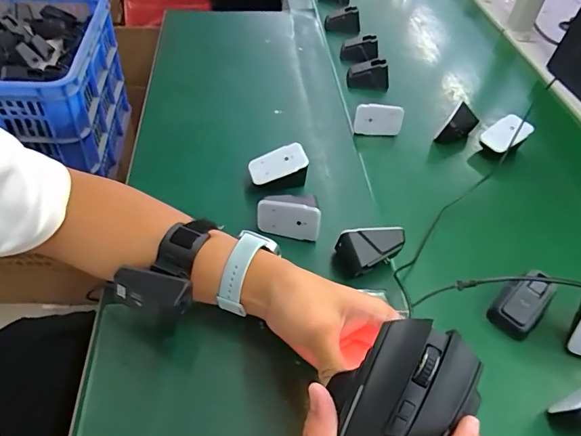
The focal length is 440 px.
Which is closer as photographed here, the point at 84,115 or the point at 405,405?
the point at 405,405

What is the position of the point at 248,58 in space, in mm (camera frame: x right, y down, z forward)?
(-73, -280, 775)

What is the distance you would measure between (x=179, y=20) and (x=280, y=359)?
691 mm

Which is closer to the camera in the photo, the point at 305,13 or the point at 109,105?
the point at 305,13

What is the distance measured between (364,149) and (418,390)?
17.45 inches

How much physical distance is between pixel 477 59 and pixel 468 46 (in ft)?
0.187

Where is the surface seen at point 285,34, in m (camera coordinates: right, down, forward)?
(-0.009, -0.338, 0.813)

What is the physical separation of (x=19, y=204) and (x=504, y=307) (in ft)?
1.484

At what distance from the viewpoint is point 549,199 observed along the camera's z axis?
23.17 inches

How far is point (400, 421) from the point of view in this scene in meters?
0.233

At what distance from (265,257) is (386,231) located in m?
0.136

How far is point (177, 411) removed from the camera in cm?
40.1

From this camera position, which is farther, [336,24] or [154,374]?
[336,24]

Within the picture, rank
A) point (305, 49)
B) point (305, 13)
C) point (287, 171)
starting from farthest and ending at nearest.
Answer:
point (305, 13)
point (305, 49)
point (287, 171)

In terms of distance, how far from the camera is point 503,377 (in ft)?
1.375

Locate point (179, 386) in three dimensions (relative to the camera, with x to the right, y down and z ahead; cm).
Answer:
(-10.4, 15.8, 41.2)

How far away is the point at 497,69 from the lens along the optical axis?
961 millimetres

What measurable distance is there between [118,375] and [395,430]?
0.912 ft

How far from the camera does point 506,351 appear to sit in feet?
1.416

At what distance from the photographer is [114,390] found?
1.311ft

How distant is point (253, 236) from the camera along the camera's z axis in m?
0.398

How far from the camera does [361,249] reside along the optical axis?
0.440 metres

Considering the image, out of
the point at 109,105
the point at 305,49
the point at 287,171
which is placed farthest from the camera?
the point at 109,105
